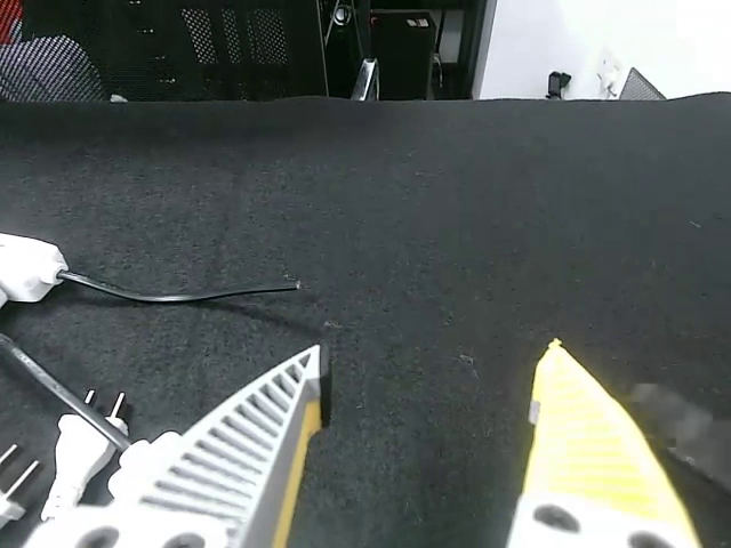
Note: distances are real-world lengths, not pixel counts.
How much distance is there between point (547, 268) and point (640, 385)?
7.5 centimetres

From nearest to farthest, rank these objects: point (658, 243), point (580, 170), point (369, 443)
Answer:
point (369, 443) → point (658, 243) → point (580, 170)

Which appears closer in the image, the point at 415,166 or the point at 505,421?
the point at 505,421

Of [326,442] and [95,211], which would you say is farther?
[95,211]

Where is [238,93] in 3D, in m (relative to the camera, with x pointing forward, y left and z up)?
(0.559, 0.123, 0.188)

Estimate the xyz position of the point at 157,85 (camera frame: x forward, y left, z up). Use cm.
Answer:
(57.2, 21.5, 20.1)

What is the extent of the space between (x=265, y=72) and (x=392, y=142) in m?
0.235

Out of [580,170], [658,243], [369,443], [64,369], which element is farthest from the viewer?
[580,170]

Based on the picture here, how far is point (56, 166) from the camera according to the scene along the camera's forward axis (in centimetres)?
34.3

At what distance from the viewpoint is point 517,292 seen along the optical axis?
268 millimetres

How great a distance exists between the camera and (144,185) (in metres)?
0.330

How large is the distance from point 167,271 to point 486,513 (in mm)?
191

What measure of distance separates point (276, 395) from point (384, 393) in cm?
12.7

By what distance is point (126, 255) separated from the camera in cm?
28.5

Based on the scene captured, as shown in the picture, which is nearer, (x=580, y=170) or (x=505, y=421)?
(x=505, y=421)

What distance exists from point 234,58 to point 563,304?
42.0 centimetres

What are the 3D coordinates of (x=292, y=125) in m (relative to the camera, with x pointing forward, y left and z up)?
(0.384, 0.044, 0.106)

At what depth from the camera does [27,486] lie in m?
0.198

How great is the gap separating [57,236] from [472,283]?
23.2cm

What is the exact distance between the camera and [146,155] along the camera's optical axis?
35.4cm

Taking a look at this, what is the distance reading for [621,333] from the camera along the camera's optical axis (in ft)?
0.820

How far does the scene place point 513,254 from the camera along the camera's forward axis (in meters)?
0.288

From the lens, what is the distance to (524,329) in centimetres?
25.1
